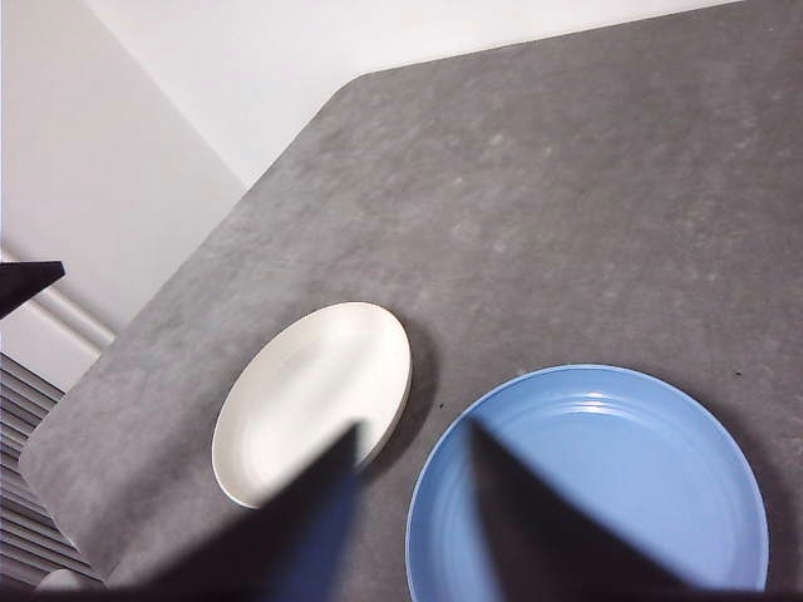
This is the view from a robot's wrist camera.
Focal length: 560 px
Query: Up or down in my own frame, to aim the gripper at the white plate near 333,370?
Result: To aim directly at the white plate near 333,370, the end effector must shift, in its own frame, down.
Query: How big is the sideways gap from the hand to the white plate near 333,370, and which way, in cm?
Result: The side-to-side move that centers the gripper on the white plate near 333,370 is 7.2cm to the left.
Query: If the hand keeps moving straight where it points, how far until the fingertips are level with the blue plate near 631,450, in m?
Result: The fingertips would draw even with the blue plate near 631,450 after a forward move of 0.182m.
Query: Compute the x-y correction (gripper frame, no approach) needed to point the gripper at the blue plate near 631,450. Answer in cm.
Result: Aligning the claw with the blue plate near 631,450 in the tool frame takes 13.2cm to the right and 13.8cm down.
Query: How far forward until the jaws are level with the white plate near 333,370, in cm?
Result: The approach-axis offset between the TCP and the white plate near 333,370 is 35.4cm.
